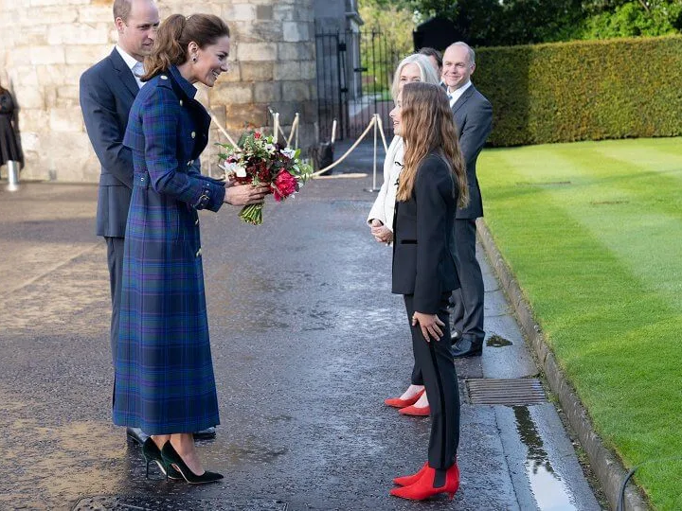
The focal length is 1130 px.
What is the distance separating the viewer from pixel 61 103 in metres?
20.1

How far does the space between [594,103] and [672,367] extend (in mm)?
19186

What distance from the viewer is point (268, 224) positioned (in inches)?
557

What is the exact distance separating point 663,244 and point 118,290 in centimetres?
650

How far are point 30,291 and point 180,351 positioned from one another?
5538 mm

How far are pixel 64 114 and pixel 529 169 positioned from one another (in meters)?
8.20

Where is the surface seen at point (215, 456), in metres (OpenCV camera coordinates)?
(-0.62, 0.99, 5.55)

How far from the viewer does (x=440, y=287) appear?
4.86m

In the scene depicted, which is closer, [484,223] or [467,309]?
[467,309]

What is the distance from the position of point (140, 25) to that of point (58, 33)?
1484 centimetres

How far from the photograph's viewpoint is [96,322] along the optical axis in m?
8.80

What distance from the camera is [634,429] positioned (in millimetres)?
5309

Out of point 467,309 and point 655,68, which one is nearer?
point 467,309

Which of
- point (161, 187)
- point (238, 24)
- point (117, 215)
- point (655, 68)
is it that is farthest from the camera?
point (655, 68)

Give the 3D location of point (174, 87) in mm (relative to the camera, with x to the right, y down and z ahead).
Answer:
(-708, -716, 4818)

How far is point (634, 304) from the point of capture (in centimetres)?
816

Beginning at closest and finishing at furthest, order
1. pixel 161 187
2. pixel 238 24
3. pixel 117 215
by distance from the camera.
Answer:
pixel 161 187, pixel 117 215, pixel 238 24

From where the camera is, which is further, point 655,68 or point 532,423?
point 655,68

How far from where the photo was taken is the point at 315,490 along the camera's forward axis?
198 inches

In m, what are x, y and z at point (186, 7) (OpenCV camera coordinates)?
(-2.64, -4.24, 19.31)

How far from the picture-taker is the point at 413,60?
20.3 feet

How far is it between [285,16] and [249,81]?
1.33m

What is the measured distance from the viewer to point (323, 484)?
5125 millimetres
